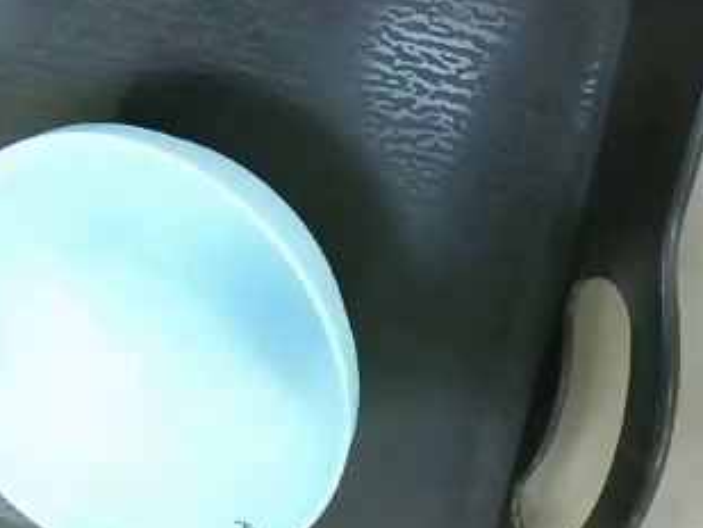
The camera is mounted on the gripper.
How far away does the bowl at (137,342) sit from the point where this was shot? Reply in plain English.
The depth is 6.9 inches.
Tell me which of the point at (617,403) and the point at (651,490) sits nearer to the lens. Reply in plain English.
It looks like the point at (651,490) is nearer.
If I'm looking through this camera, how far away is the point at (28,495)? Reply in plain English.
Roughly 7.9 inches from the viewpoint.
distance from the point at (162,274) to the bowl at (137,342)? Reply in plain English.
roughly 0.7 inches
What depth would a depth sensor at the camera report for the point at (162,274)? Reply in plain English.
Looks like 6.6 inches.
